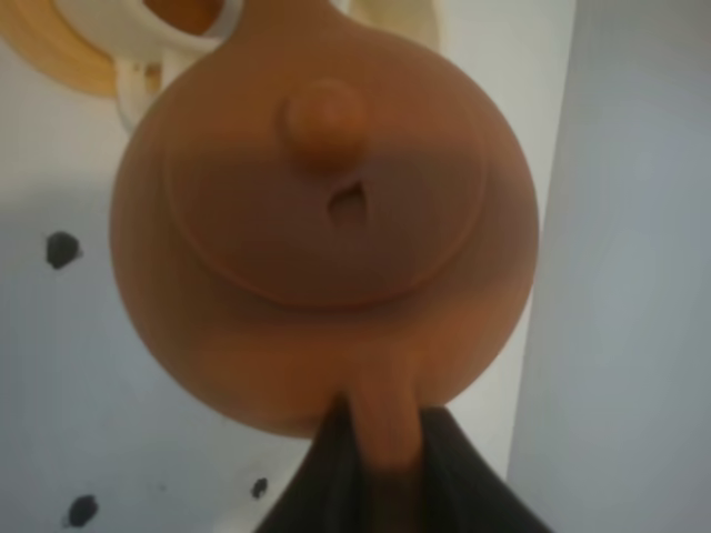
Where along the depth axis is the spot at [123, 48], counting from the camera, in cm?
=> Approx. 17.8cm
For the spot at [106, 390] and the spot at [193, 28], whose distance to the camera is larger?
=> The spot at [106, 390]
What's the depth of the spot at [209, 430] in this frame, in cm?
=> Approx. 24.2cm
